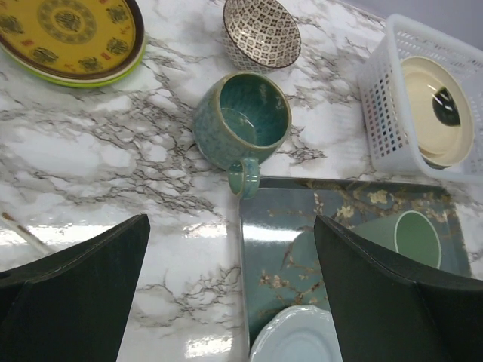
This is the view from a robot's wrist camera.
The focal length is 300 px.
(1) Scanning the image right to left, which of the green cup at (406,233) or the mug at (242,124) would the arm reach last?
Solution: the mug
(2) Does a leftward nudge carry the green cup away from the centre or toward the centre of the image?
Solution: toward the centre
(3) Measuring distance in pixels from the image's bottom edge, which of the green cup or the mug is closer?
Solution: the green cup
